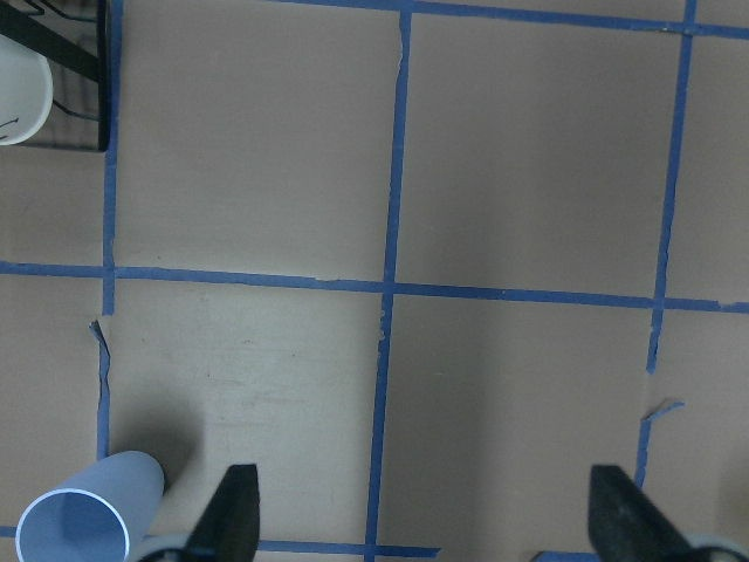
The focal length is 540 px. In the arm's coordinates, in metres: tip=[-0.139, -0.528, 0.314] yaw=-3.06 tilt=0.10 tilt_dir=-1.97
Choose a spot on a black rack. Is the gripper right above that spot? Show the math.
Black rack: pixel (102, 93)
Going straight down, the gripper lands at: (378, 338)
Gap right in the image ~ -0.226 m
Gap up in the image ~ 0.213 m
Image right, in the arm's axes = (cos(yaw), sin(yaw)) = (cos(-3.06), sin(-3.06)) = (-0.997, -0.082)
Image up, in the arm's axes = (-sin(yaw), cos(yaw)) = (0.082, -0.997)
Move = gap right * image right + gap up * image up = -0.226 * (-0.997, -0.082) + 0.213 * (0.082, -0.997) = (0.243, -0.194) m
New position = tip + move = (-0.139, -0.528) + (0.243, -0.194) = (0.104, -0.722) m
Distance to move = sqrt(0.243**2 + (-0.194)**2) = 0.311 m
Lined up (within 0.02 m)? 0.311 >= 0.02, so no
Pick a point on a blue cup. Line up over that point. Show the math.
Blue cup: pixel (88, 520)
Going straight down, the gripper lands at: (378, 338)
Gap right in the image ~ -0.243 m
Gap up in the image ~ -0.140 m
Image right, in the arm's axes = (cos(yaw), sin(yaw)) = (cos(-3.06), sin(-3.06)) = (-0.997, -0.082)
Image up, in the arm's axes = (-sin(yaw), cos(yaw)) = (0.082, -0.997)
Move = gap right * image right + gap up * image up = -0.243 * (-0.997, -0.082) + (-0.140) * (0.082, -0.997) = (0.231, 0.160) m
New position = tip + move = (-0.139, -0.528) + (0.231, 0.160) = (0.092, -0.368) m
Distance to move = sqrt(0.231**2 + 0.160**2) = 0.281 m
Lined up before the move (within 0.02 m)? 0.281 >= 0.02, so no
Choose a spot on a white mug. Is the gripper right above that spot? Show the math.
White mug: pixel (22, 88)
Going straight down, the gripper lands at: (378, 338)
Gap right in the image ~ -0.240 m
Gap up in the image ~ 0.189 m
Image right, in the arm's axes = (cos(yaw), sin(yaw)) = (cos(-3.06), sin(-3.06)) = (-0.997, -0.082)
Image up, in the arm's axes = (-sin(yaw), cos(yaw)) = (0.082, -0.997)
Move = gap right * image right + gap up * image up = -0.240 * (-0.997, -0.082) + 0.189 * (0.082, -0.997) = (0.255, -0.169) m
New position = tip + move = (-0.139, -0.528) + (0.255, -0.169) = (0.116, -0.697) m
Distance to move = sqrt(0.255**2 + (-0.169)**2) = 0.306 m
Lined up (within 0.02 m)? 0.306 >= 0.02, so no
